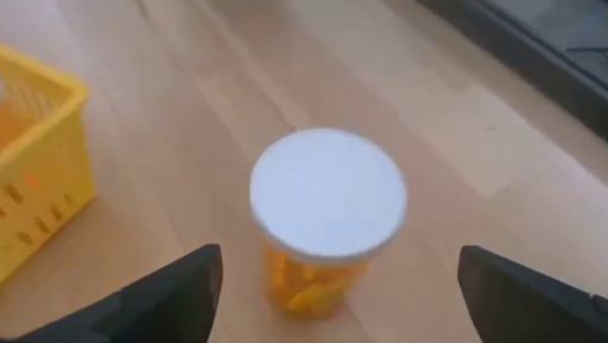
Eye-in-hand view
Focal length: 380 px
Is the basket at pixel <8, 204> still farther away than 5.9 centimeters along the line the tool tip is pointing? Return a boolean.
false
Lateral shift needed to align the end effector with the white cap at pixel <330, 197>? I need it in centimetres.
0.3 to the left
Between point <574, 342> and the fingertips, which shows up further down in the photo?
point <574, 342>
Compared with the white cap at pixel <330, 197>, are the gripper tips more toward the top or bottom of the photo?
bottom
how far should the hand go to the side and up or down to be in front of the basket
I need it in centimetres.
11.2 to the left and 1.0 up
